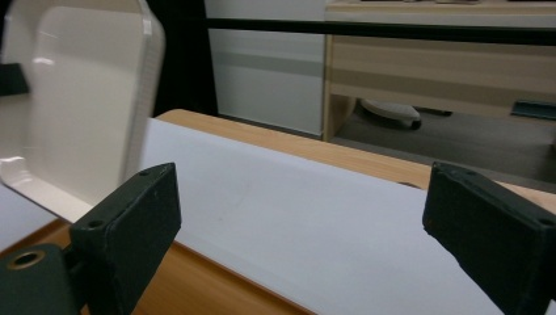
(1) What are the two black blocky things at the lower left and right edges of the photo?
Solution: The gripper's fingers
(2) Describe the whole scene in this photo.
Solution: Two black gripper fingers are held apart over a wooden table with a white sheet-like surface on it. A cream, tray-like object with a raised rim is tilted up at the left. Behind the table are wooden furniture, a pale panel and a dark grey floor.
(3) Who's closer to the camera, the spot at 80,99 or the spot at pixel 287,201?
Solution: the spot at 80,99
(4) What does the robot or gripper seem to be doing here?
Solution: The open gripper is held over a table near a tilted cream tray-like object, perhaps as part of handling it.
